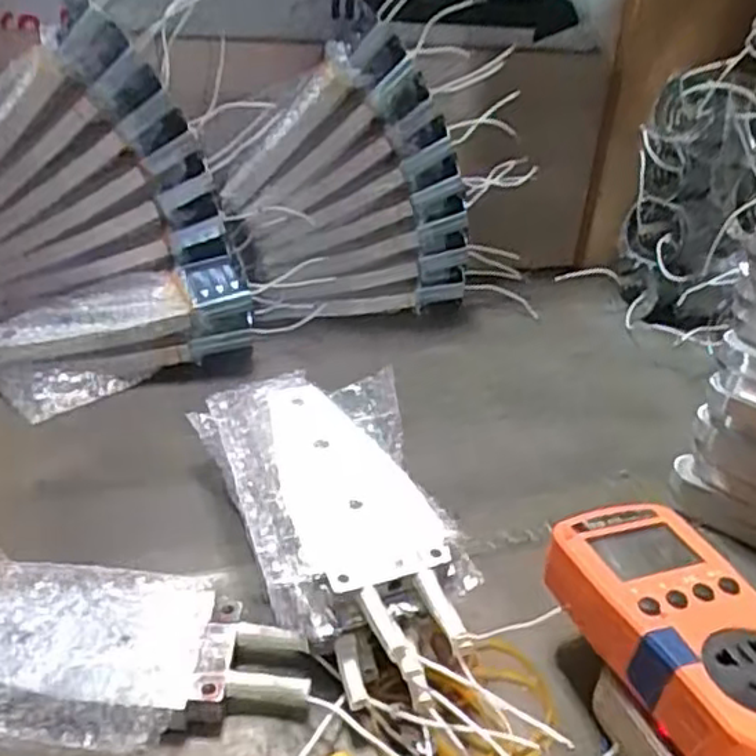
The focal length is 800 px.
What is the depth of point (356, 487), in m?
0.384
